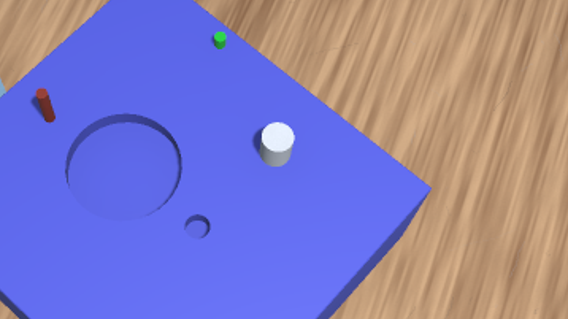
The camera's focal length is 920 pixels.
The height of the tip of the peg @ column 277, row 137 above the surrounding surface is 0.016 metres.
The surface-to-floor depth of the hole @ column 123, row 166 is 0.009 metres.
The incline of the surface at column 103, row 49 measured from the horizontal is 0°.
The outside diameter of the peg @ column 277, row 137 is 0.014 metres.
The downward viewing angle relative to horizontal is 66°.
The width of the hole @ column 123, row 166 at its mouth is 0.051 metres.
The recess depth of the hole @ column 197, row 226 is 0.008 metres.
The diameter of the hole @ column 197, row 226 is 0.011 metres.
